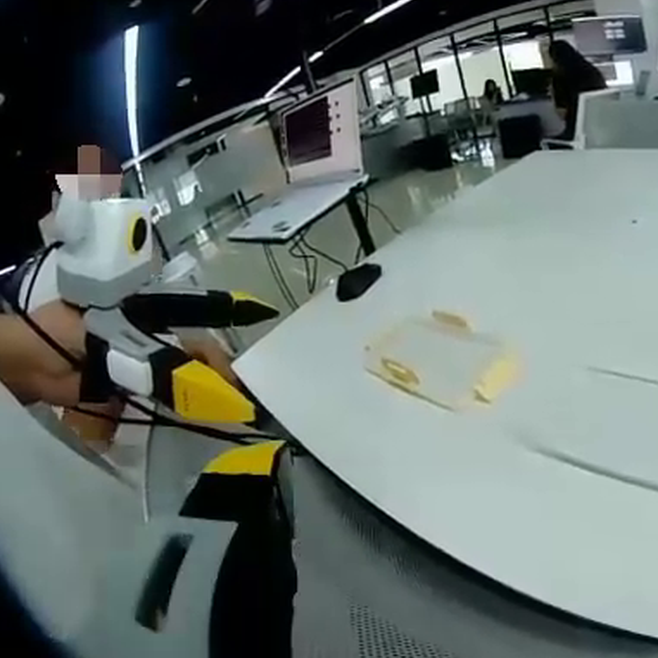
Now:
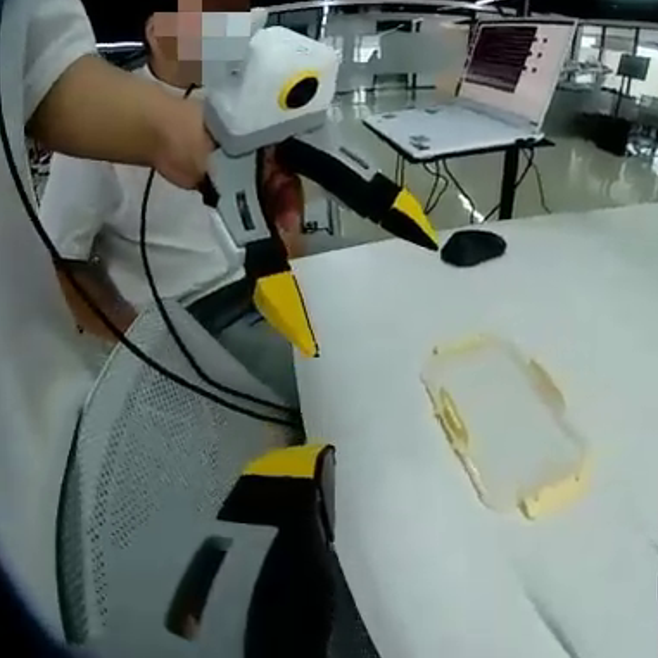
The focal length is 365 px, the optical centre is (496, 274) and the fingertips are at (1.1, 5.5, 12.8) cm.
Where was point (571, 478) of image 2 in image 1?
[503, 360]
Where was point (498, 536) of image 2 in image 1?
[473, 422]
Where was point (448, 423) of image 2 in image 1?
[398, 380]
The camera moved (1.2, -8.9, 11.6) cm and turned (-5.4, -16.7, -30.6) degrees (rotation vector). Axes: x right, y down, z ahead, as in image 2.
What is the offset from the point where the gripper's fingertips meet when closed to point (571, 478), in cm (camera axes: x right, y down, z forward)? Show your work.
Same point in image 1: (503, 360)
Lens distortion: too large to triangulate
Depth by eye ≈ 26.8 cm
Right of the camera ≈ 6.3 cm
Down from the camera ≈ 17.1 cm
Offset = (right, down, depth) − fingertips = (6.3, 17.1, 26.8) − (1.1, 5.5, 12.8) = (5.2, 11.6, 14.0) cm
Would the fingertips close on that exact spot? no
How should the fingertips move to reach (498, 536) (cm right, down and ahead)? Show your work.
Same point in image 1: (473, 422)
Lens distortion: too large to triangulate
Depth by eye ≈ 22.2 cm
Right of the camera ≈ 0.1 cm
Down from the camera ≈ 19.6 cm
Offset = (right, down, depth) − fingertips = (0.1, 19.6, 22.2) − (1.1, 5.5, 12.8) = (-1.0, 14.1, 9.4) cm
Would the fingertips close on that exact spot? no
